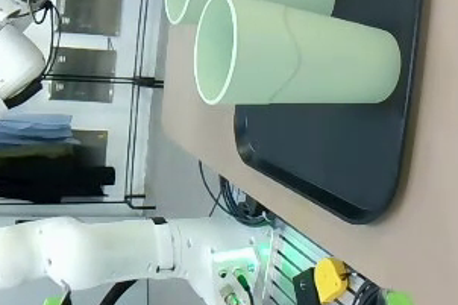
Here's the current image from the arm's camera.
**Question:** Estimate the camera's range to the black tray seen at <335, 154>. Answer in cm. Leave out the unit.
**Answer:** 54

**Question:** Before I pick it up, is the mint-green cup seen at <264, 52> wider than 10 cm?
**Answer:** Nope.

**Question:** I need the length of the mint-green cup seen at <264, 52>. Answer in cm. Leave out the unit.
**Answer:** 17

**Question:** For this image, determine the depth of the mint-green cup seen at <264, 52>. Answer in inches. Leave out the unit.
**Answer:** 15

